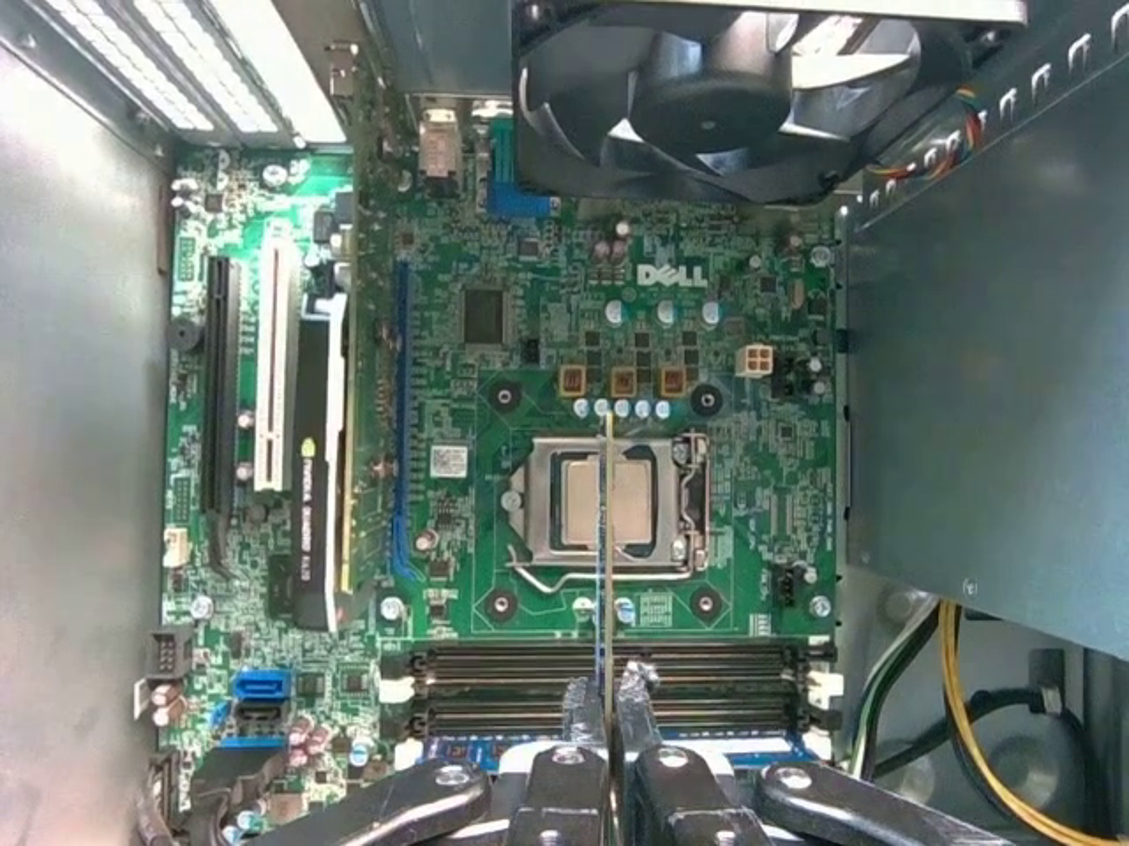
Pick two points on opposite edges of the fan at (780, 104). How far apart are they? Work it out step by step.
Actual size ≈ 9.3 cm
Edges: (515, 95), (928, 109)
Size in the image = sqrt((928 - 515)^2 + (109 - 95)^2) = 413 px
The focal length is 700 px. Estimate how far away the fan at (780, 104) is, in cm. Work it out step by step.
Distance from the camera = focal length * actual size / size in the image = 700 * 9.3 / 413 = 15.8 cm
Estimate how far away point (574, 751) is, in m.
0.121
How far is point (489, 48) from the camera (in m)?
0.192
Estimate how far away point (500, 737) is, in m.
0.243
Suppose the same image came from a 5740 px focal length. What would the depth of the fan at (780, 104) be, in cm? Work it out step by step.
Distance from the camera = focal length * actual size / size in the image = 5740 * 9.3 / 413 = 129.3 cm
